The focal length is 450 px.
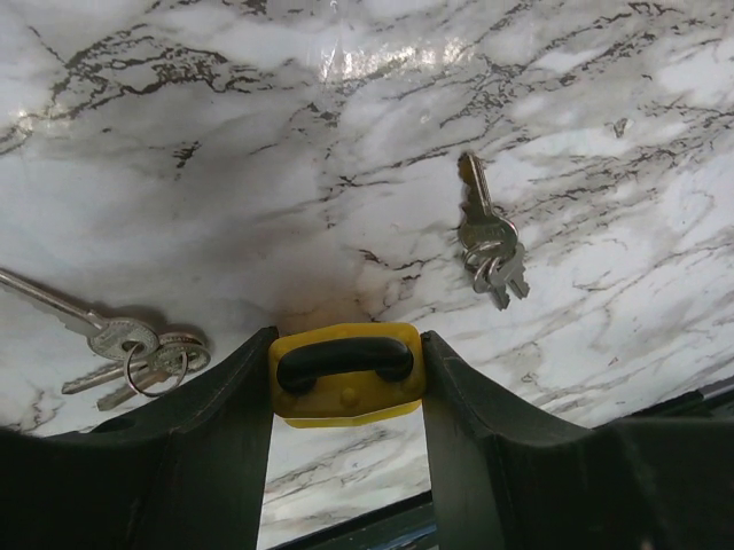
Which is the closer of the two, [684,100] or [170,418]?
[170,418]

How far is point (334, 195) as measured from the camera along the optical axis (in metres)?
0.12

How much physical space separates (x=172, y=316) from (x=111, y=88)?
0.07 metres

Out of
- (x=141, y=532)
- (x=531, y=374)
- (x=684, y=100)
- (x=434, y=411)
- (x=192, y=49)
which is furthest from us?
(x=531, y=374)

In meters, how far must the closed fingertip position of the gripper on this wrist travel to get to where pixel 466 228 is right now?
0.05

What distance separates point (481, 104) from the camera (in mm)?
121

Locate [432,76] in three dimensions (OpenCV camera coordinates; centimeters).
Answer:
(1.6, -5.1, 11.1)

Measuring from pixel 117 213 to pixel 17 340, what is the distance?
0.05 m

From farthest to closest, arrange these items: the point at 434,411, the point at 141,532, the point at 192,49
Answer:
the point at 434,411 → the point at 192,49 → the point at 141,532

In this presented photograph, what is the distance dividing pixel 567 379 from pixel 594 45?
207 mm

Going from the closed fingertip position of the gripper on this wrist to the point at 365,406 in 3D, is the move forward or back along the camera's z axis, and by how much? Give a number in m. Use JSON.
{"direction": "back", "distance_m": 0.022}

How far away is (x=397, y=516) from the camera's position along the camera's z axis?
1.161 feet

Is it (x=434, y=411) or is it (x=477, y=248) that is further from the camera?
(x=477, y=248)

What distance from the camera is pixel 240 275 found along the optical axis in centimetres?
13.3

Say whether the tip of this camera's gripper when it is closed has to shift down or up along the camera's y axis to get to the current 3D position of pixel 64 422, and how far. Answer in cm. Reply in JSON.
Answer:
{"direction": "down", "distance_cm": 2.9}

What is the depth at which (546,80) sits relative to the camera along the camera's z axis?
123 mm

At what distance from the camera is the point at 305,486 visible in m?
0.25

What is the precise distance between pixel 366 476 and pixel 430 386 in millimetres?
179

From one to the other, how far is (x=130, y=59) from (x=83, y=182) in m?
0.03

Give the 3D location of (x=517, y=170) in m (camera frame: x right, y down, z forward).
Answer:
(0.047, -0.035, 0.142)

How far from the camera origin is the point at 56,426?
0.489 ft

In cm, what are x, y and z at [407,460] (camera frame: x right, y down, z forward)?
(2.3, 11.0, 27.4)

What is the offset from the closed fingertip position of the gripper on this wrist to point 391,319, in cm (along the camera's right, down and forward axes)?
(1.5, -0.4, 2.3)

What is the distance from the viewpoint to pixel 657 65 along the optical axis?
0.13 metres

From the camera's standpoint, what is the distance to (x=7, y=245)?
103 millimetres

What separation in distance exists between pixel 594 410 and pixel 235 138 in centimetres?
33.3

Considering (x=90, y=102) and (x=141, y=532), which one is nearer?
(x=141, y=532)
